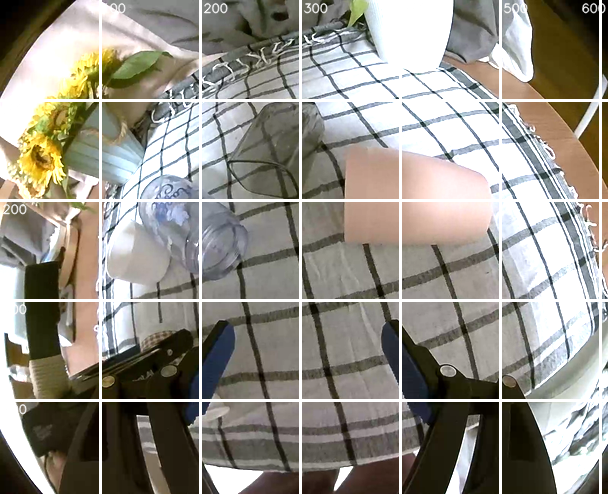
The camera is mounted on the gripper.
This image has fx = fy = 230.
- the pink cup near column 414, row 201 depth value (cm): 13.0
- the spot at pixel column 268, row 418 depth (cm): 17.0
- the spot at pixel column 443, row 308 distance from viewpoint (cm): 16.1
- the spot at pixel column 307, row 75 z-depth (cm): 28.3
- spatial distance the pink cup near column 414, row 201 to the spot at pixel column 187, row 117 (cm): 42.7
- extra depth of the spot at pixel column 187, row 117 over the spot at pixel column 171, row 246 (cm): 16.3
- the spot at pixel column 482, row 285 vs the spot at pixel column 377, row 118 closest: spot at pixel column 482, row 285
